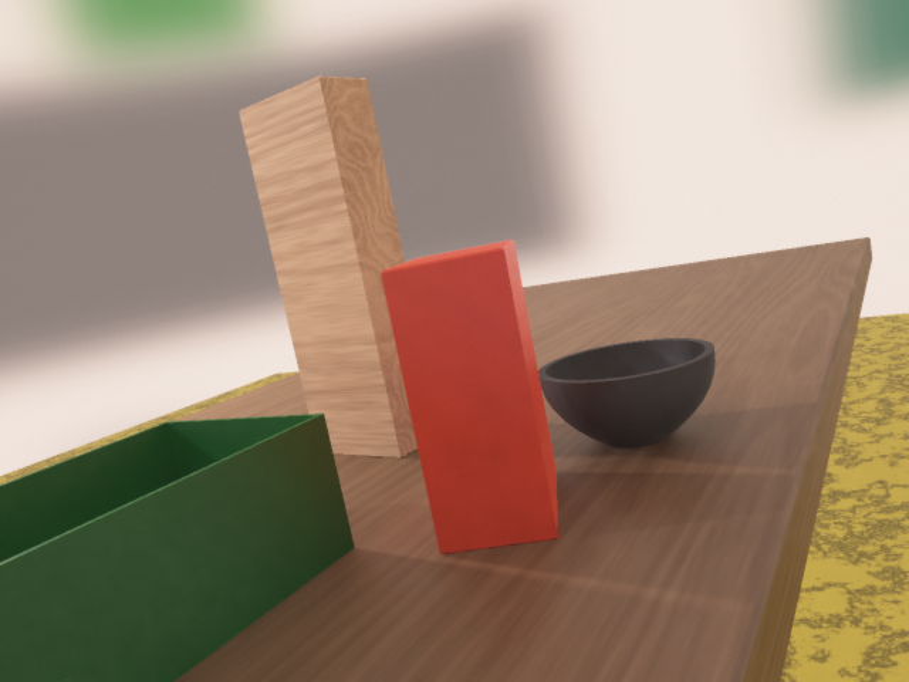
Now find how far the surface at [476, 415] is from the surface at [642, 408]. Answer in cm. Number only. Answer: 9.0
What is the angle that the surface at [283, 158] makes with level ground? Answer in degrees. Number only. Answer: 90
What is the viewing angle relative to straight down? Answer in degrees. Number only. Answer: 82
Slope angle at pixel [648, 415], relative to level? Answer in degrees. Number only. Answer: 59
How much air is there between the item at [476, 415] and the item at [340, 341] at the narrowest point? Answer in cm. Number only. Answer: 6.8
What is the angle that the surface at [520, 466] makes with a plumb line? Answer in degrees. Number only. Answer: 0
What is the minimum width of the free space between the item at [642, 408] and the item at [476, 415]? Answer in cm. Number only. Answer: 0.9
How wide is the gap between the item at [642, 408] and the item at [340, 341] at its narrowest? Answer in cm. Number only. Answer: 7.5
